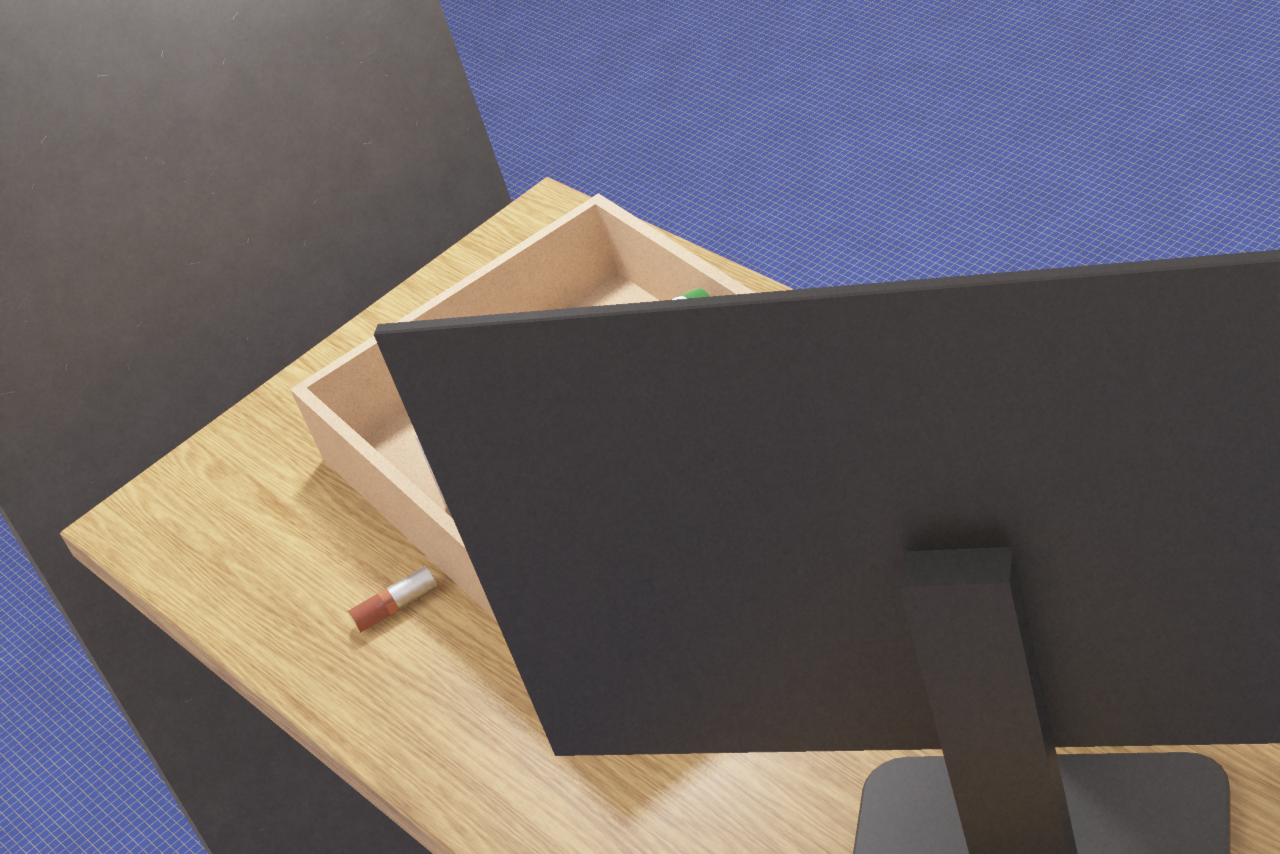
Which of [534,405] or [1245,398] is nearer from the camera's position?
[1245,398]

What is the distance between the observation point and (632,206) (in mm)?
3408

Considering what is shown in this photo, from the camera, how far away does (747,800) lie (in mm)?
1417

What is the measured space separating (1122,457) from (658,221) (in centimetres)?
231.6

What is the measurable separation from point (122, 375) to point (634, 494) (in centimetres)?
87.2

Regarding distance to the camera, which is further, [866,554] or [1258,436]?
[866,554]

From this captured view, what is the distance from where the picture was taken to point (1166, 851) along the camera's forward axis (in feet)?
4.25

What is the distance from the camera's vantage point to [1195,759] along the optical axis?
4.395 feet

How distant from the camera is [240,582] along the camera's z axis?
170.0 centimetres

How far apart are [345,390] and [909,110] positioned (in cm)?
182.7

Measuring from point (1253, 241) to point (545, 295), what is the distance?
1456 millimetres

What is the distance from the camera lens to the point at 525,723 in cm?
151.6

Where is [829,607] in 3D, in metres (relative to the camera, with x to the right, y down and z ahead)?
(0.100, 0.095, 1.188)

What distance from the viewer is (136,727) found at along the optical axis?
2057 millimetres

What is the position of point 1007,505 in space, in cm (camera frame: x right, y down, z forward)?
(18.1, 3.9, 111.3)

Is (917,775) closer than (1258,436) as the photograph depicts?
No

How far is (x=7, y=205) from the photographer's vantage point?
70.06 inches
